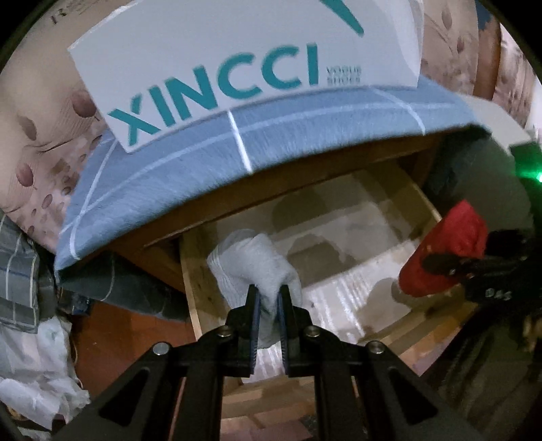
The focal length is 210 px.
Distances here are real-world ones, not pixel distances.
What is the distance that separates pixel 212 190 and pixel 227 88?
0.281 feet

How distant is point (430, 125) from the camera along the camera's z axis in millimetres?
101

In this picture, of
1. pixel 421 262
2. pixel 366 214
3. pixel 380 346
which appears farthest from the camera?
pixel 366 214

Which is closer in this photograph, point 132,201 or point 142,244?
point 132,201

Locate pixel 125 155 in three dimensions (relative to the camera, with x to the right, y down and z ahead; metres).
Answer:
(-0.119, -0.065, 0.136)

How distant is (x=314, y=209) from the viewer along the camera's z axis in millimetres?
344

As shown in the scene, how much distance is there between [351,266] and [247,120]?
250mm

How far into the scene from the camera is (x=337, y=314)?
0.843 feet

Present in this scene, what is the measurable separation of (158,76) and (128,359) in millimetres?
762

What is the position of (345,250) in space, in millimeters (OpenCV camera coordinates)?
(119, 26, 300)

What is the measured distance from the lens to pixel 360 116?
4.02 inches

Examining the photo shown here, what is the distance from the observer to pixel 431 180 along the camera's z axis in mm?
264

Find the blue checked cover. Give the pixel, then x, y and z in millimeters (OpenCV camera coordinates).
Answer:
(203, 163), at (-32, -35, 97)

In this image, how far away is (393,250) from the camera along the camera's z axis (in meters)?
0.286

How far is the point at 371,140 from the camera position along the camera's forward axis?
0.100m

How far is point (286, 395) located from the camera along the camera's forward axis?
148mm

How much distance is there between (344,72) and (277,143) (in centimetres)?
10.4

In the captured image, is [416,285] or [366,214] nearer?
[416,285]

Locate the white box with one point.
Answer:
(217,54)
